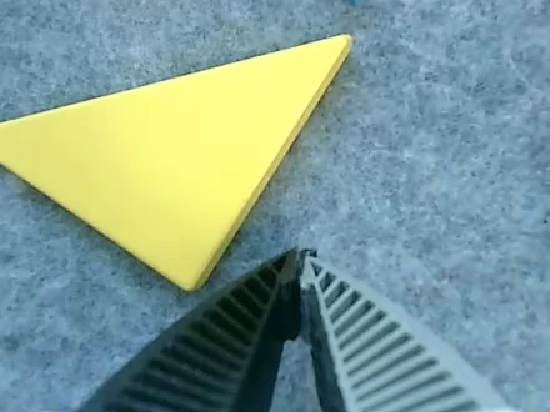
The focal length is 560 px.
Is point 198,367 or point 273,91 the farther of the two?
point 273,91

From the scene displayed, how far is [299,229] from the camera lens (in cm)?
13.0

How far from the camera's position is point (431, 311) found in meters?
0.124

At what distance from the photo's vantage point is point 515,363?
0.396 ft

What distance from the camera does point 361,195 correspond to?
127 mm

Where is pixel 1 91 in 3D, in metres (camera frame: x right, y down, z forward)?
(-0.067, -0.028, 0.144)

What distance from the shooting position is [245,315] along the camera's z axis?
10.4cm

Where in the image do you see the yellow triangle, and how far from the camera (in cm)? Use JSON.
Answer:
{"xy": [170, 162], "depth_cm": 12.7}

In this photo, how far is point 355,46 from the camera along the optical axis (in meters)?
0.128

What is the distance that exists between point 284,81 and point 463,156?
0.043 meters

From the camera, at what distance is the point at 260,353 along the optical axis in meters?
0.099

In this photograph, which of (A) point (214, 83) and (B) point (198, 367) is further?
(A) point (214, 83)

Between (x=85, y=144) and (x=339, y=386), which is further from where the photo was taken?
(x=85, y=144)

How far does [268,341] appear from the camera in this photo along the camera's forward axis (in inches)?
4.15

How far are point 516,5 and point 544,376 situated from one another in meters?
0.082

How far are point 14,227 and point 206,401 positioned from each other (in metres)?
0.081

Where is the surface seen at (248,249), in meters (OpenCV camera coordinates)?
(-0.006, 0.010, 0.132)
